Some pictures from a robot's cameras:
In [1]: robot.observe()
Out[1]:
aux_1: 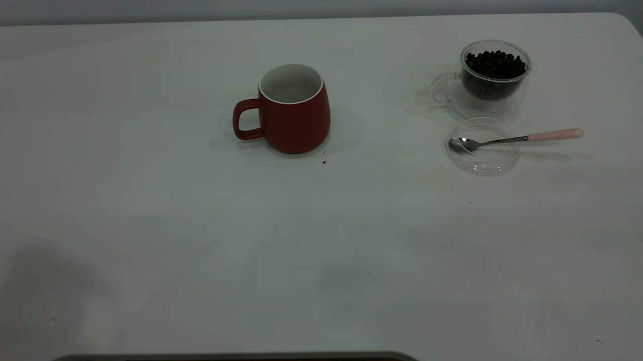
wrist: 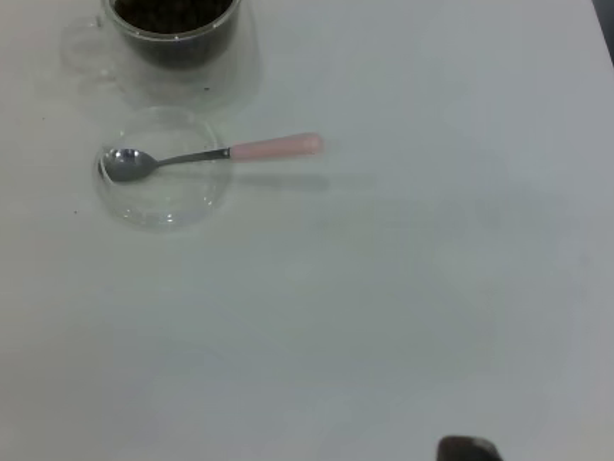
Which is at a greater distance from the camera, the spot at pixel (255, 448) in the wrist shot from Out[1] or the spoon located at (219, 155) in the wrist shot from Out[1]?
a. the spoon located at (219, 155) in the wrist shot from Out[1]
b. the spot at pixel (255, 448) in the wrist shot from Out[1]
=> a
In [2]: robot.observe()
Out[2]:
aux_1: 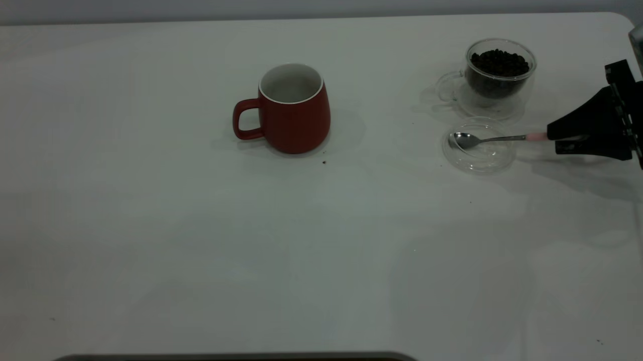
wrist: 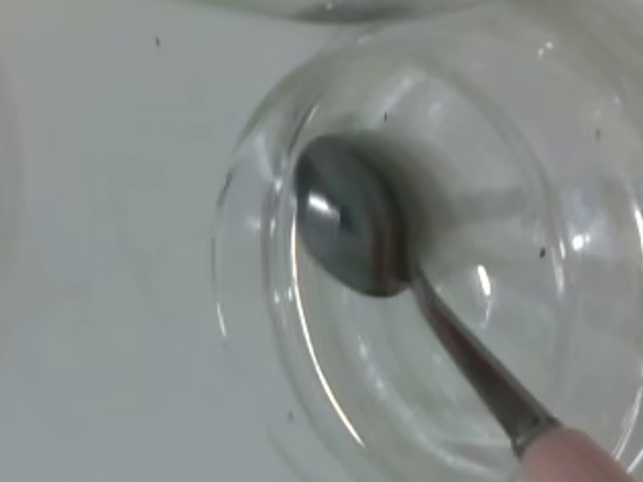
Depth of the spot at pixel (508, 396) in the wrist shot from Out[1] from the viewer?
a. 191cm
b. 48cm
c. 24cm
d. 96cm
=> b
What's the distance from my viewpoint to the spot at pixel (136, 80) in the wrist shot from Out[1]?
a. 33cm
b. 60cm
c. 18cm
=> b
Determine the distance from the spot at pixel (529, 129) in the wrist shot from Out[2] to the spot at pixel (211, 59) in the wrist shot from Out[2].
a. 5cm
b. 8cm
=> b
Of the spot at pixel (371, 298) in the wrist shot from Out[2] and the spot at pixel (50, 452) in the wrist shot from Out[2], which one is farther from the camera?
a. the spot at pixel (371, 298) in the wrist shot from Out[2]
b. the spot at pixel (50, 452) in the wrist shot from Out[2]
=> b
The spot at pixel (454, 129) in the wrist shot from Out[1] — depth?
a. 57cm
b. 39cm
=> a
